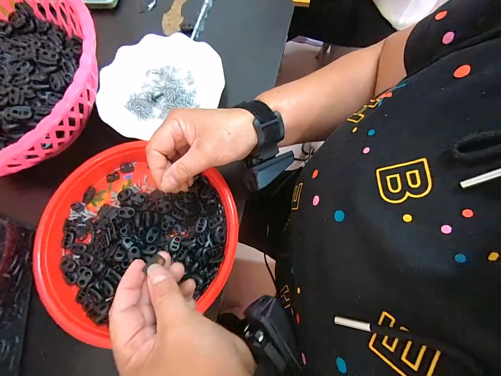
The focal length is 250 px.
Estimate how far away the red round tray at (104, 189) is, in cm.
31.9
